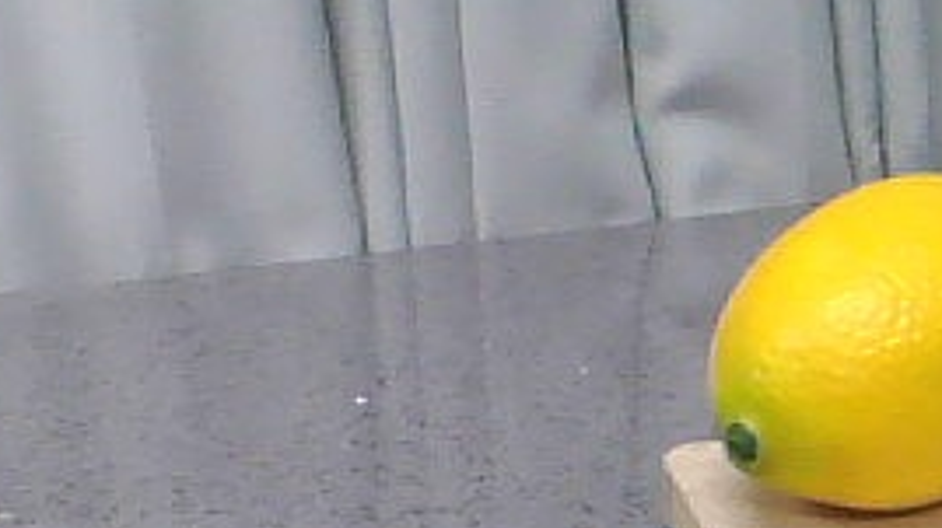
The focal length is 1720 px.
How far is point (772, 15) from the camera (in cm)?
69.4
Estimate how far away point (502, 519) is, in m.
0.441
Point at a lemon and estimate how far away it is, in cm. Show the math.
Location: (905, 344)
Opposite edges: (905, 176), (905, 512)
Span in the image = 512 - 176 = 336 px
Actual span ≈ 7.1 cm
Distance from the camera = focal length * actual span / span in the image = 1720 * 7.1 / 336 = 36.3 cm
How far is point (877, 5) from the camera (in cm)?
69.1
